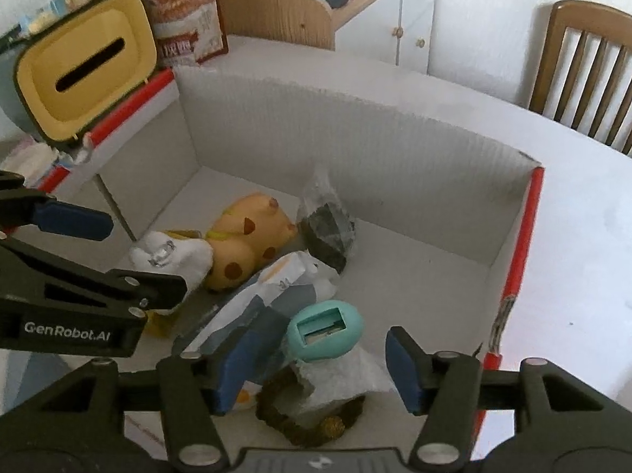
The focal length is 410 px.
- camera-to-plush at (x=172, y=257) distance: 24 centimetres
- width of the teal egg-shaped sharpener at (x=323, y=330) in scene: 4 centimetres
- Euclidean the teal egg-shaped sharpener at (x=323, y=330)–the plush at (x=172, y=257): 10 centimetres
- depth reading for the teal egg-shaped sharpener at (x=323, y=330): 20 centimetres
